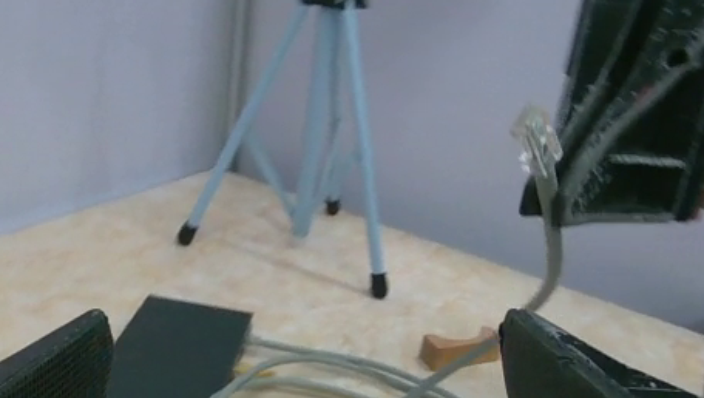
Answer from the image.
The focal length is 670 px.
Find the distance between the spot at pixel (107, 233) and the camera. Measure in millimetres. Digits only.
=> 768
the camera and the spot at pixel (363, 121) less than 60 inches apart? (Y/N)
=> Y
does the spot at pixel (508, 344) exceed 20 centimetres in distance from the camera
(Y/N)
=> N
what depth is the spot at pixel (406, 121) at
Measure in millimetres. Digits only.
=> 931
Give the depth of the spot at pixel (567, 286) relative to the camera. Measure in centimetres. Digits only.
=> 88.7
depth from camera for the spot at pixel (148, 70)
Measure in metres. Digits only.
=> 0.907
